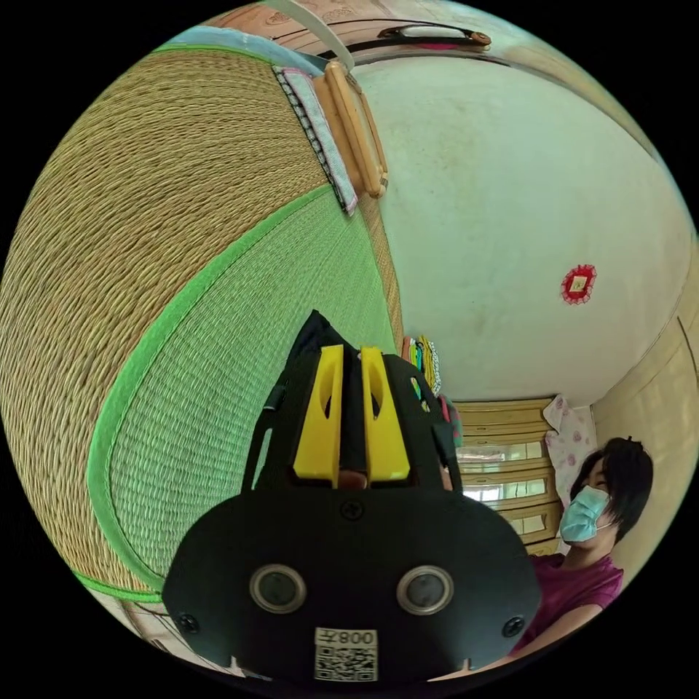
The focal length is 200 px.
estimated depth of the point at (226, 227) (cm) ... 14.6
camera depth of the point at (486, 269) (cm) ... 88.0
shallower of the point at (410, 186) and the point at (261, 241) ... point at (261, 241)
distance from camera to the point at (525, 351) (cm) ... 129.5
